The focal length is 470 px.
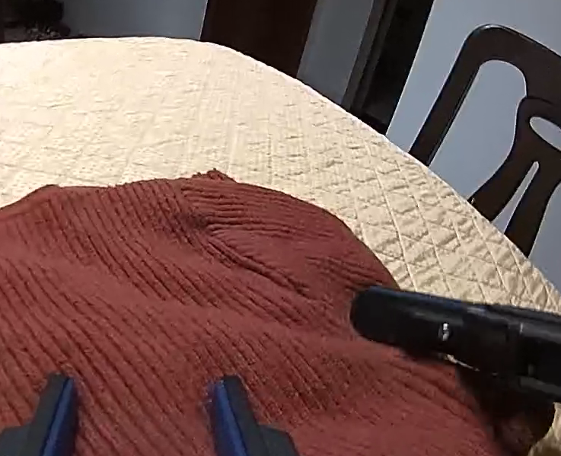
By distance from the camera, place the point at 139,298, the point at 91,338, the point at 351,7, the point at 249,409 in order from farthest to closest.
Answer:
the point at 351,7, the point at 139,298, the point at 91,338, the point at 249,409

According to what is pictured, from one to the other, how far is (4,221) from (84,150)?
4.97 inches

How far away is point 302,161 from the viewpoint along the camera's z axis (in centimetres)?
36.6

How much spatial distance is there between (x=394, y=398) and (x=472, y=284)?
18.4 cm

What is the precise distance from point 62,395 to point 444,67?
4.887 feet

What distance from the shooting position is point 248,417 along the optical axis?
103 millimetres

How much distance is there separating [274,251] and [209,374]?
0.229ft

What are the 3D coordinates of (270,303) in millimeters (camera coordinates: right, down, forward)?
(-3, 27, 169)

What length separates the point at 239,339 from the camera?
14.7 centimetres

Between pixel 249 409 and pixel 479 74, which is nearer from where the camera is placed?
pixel 249 409

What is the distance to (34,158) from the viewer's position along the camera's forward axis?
0.259 meters

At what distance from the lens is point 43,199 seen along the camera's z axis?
0.184 m

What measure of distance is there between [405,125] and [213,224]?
4.750ft

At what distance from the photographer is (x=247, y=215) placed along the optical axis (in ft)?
0.688

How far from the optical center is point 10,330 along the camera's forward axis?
0.126 meters

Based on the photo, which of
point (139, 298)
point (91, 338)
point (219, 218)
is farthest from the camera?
point (219, 218)

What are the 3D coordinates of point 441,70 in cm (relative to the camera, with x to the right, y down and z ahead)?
(53.2, -48.8, 136.8)

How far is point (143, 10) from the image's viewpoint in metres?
2.378

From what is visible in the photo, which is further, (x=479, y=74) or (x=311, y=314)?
(x=479, y=74)

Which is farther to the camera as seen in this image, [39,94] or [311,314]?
[39,94]

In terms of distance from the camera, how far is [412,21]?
281.8 centimetres

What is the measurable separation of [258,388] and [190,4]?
2456mm

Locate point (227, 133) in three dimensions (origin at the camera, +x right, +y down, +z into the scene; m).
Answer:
(-0.040, -0.075, 0.366)
